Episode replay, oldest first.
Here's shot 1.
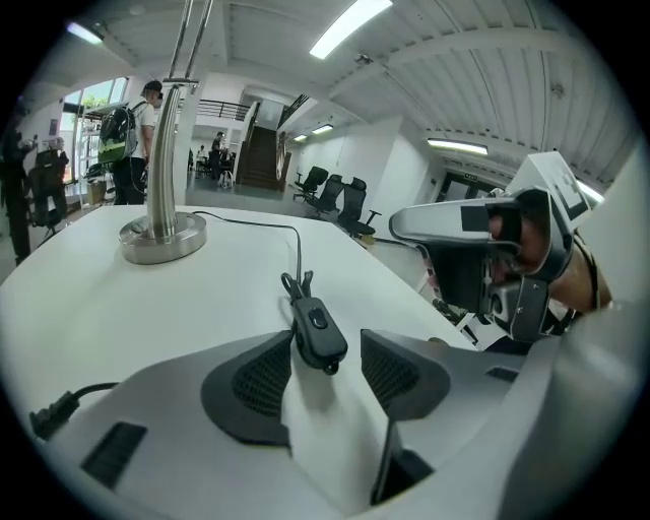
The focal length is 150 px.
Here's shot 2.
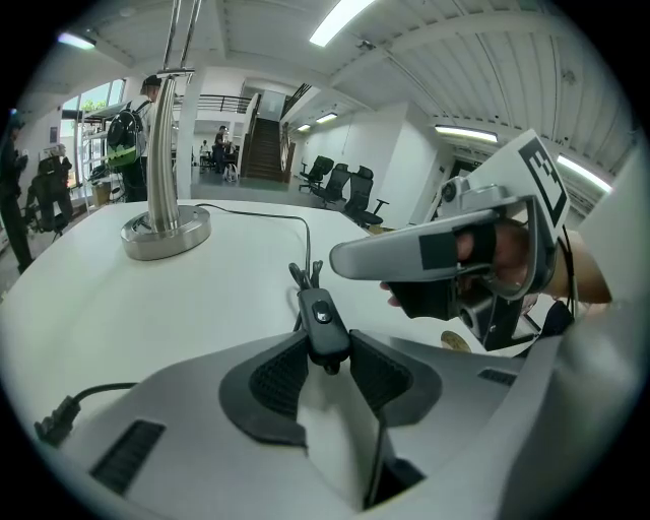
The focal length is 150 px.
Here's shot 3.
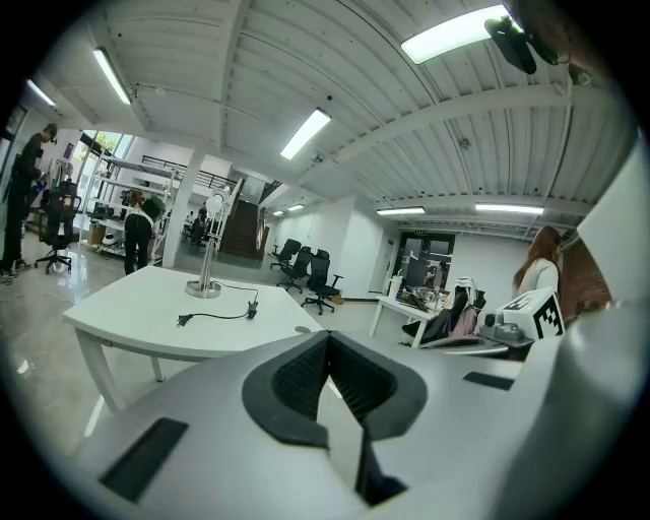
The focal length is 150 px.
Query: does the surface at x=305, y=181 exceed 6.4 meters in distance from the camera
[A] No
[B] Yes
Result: [A]
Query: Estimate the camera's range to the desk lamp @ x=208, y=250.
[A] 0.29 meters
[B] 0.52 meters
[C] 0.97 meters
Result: [B]
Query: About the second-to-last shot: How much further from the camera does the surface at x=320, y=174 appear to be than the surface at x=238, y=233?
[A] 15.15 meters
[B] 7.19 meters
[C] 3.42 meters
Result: [C]
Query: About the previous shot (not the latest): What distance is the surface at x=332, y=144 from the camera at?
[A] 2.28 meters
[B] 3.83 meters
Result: [B]
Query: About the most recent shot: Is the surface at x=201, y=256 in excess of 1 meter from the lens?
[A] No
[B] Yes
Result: [B]
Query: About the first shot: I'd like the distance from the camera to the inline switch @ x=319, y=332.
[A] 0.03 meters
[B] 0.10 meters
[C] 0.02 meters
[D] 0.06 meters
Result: [B]
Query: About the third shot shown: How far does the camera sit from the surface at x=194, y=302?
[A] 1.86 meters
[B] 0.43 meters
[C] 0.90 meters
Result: [B]
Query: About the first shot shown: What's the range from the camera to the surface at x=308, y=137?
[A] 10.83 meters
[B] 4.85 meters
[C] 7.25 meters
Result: [B]
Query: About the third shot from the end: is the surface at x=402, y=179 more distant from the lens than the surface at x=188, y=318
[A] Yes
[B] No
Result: [A]
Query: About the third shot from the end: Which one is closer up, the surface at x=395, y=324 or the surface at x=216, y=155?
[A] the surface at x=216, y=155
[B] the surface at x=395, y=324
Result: [B]
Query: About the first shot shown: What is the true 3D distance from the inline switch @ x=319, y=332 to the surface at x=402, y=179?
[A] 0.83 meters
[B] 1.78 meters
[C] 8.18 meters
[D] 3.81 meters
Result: [D]
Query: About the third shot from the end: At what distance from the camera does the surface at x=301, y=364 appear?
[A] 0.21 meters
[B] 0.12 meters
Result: [B]
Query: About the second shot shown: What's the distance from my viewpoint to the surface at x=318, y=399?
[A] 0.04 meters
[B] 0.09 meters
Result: [B]
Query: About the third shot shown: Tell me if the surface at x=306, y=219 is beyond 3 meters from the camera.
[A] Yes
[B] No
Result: [A]
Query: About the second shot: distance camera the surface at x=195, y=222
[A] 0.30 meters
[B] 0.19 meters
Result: [B]
